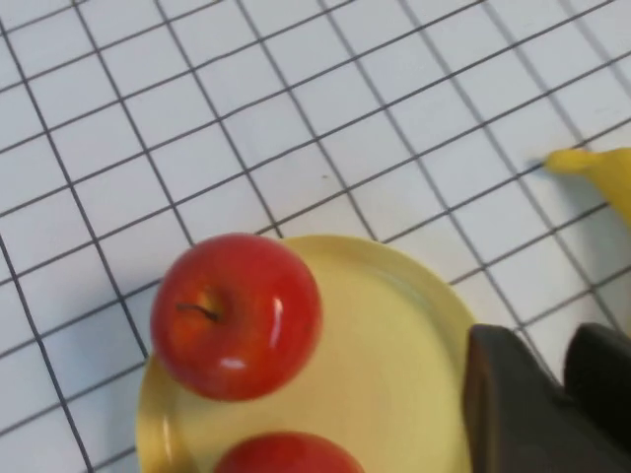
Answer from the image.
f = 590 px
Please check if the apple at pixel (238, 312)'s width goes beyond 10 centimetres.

no

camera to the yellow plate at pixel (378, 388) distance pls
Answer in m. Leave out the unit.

0.338

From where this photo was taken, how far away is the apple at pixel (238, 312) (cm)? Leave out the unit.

26.6

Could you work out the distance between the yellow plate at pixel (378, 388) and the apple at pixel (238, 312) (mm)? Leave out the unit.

113

